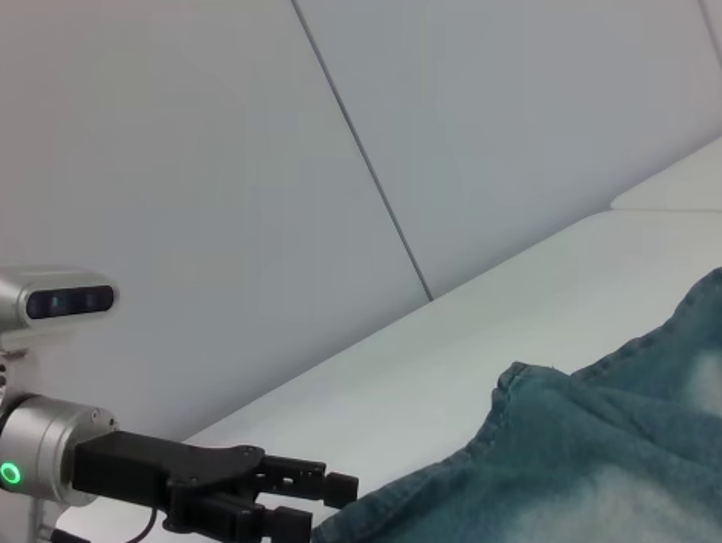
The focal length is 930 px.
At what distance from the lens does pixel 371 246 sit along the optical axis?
0.90 m

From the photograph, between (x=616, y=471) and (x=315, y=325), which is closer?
(x=616, y=471)

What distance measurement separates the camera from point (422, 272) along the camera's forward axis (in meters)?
0.92

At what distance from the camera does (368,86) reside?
34.55 inches

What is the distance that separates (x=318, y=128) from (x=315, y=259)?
0.12 metres

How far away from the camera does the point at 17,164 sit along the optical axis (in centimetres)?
79.0

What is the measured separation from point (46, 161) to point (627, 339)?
0.50 meters

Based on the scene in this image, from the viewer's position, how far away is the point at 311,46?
0.86 m

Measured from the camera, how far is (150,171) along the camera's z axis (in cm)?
82.7

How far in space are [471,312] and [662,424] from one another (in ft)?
1.25

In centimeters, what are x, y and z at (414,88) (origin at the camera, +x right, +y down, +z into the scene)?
(5.1, -17.5, 89.0)

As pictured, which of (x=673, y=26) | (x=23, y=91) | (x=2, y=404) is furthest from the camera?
(x=673, y=26)

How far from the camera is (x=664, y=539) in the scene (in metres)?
0.39

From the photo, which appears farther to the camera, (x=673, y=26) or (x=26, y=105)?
(x=673, y=26)

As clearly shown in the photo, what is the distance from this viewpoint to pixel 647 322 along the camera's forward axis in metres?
0.63

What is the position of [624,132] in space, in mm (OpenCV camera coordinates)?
(269, -142, 954)

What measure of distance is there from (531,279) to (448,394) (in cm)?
20.1
